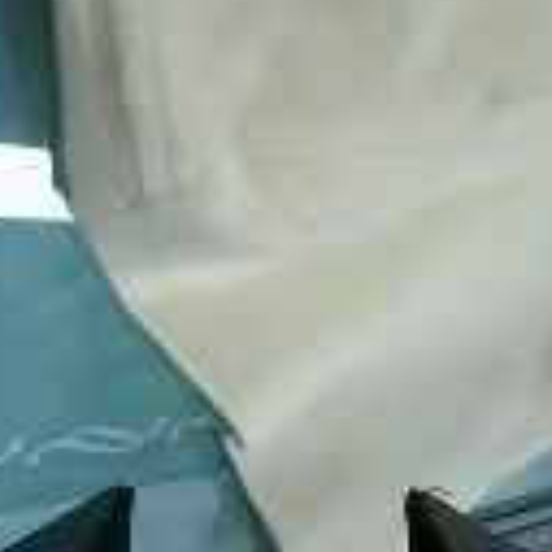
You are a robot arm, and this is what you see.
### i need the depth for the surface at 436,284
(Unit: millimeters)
252mm

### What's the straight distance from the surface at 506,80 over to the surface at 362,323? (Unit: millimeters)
63mm

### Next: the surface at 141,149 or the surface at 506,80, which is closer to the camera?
the surface at 141,149

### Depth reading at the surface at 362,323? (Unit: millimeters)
244mm

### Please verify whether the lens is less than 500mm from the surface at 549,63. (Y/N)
Y

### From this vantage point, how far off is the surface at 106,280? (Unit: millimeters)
195mm

